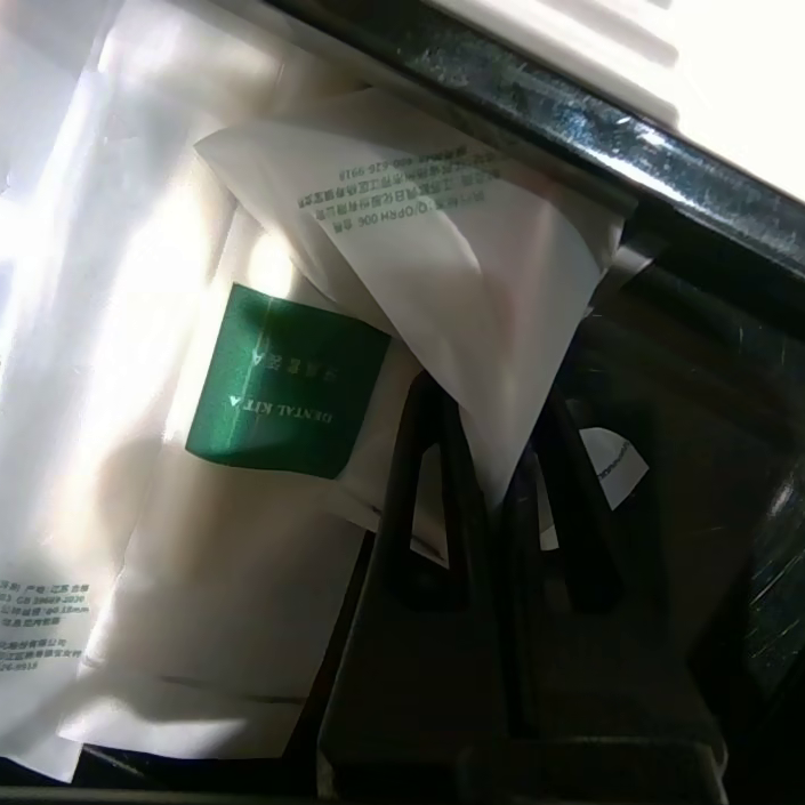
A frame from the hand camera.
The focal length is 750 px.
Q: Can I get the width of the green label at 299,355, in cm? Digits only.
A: 2.7
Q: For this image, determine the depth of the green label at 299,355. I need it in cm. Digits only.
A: 12.5
